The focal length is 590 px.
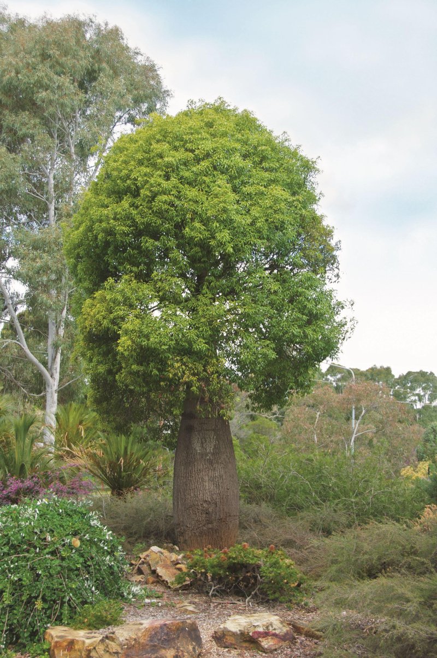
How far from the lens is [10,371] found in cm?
2470

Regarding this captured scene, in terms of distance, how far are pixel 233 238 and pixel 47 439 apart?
14014mm

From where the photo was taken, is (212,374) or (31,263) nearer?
(212,374)

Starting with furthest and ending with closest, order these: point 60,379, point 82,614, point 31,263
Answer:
point 60,379 > point 31,263 > point 82,614

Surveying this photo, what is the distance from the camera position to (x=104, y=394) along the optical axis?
9.46 m

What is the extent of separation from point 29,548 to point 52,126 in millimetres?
21001

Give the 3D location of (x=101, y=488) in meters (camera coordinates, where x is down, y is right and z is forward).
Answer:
(3.31, -2.43, 12.27)

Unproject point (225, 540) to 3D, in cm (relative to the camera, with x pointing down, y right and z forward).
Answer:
(295, 10, 826)

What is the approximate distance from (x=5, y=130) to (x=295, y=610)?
844 inches

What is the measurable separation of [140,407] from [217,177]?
3798 mm

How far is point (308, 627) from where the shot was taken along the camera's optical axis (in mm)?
5086

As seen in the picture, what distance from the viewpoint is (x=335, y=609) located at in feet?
15.3

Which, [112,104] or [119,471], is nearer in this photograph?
[119,471]

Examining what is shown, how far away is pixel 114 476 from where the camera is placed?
12.4 meters

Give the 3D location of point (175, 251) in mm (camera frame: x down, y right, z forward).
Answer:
(-1066, -594, 8109)

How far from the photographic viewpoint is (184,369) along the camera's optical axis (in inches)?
301

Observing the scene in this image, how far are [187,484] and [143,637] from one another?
12.9 feet

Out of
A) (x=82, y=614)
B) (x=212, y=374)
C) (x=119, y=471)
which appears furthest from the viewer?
(x=119, y=471)

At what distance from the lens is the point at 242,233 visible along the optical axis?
8.12 m

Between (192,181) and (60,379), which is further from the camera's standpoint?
(60,379)

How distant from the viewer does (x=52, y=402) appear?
21.2 m

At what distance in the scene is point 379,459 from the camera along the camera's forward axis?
11516mm

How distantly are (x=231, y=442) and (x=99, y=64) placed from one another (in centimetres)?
2014
